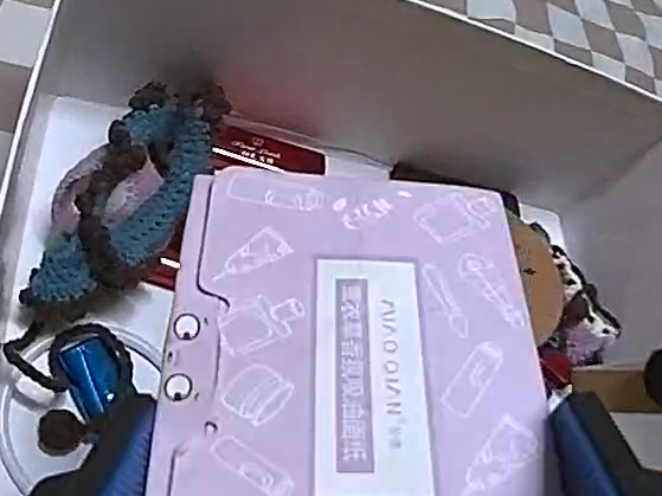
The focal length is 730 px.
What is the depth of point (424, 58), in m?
0.315
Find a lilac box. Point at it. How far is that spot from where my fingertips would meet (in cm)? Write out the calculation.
Where the fingertips would meet: at (351, 409), depth ≈ 13.1 cm
Lilac box: at (349, 464), depth ≈ 10.8 cm
Ahead = object depth − fingertip depth = 10.8 − 13.1 = -2.3 cm
Right of the fingertips ≈ 0.0 cm
Down from the fingertips ≈ 0.3 cm
Distance = √(ahead² + right² + down²) = √((-2.3)² + 0.0² + 0.3²) = 2.3 cm
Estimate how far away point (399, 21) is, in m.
0.295
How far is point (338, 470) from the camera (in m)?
0.107
